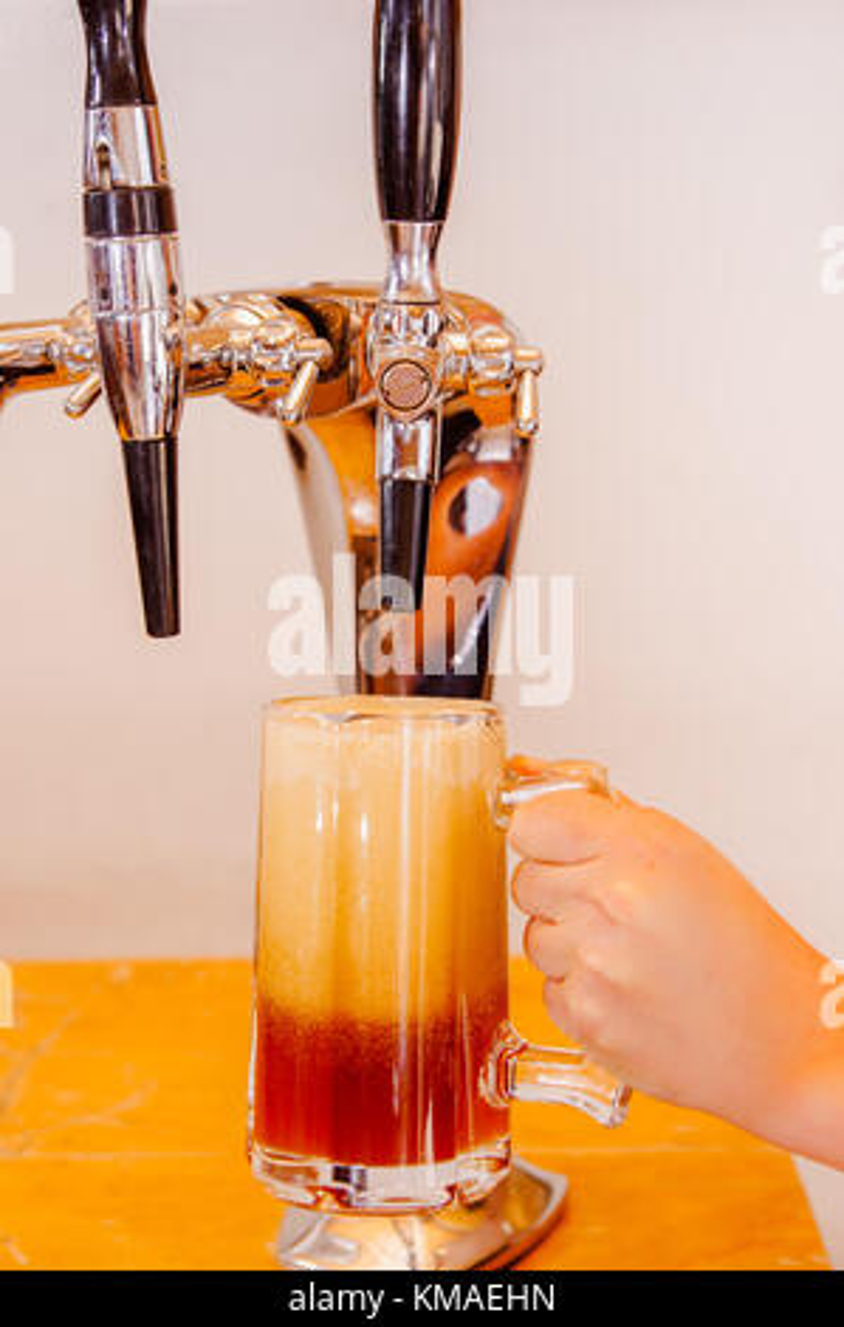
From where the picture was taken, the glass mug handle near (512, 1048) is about 683 millimeters away.
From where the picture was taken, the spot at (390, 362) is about 653 millimeters away.
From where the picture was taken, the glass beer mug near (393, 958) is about 652 millimeters away.
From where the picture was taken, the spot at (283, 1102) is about 665 millimeters away.
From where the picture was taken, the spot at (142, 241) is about 628 millimeters away.
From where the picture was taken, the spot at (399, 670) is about 767 millimeters away.
